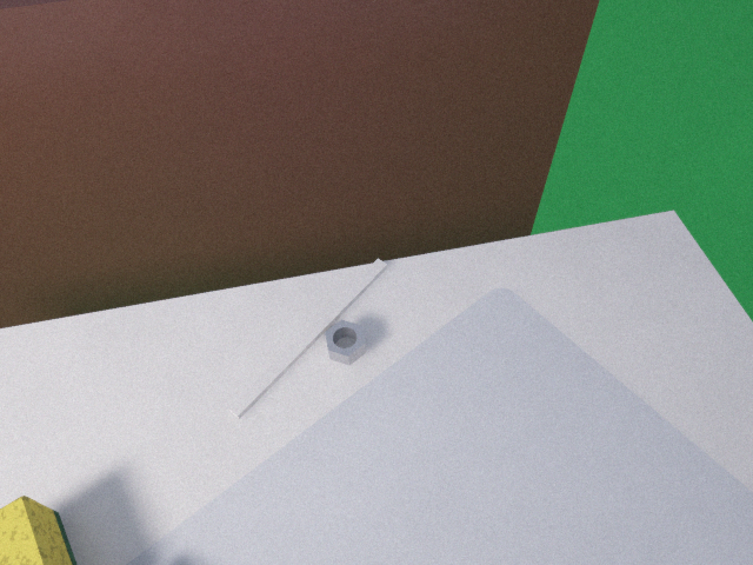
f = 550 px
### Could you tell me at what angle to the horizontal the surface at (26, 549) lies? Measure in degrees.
About 0°.

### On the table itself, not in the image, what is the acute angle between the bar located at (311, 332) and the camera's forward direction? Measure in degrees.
About 41°.

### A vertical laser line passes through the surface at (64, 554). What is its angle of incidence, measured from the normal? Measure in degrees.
About 89°.

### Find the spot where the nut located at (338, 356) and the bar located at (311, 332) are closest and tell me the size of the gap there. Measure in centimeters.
About 0.6 cm.

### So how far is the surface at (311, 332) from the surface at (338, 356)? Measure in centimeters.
About 3.0 cm.

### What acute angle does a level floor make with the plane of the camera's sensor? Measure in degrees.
About 36°.

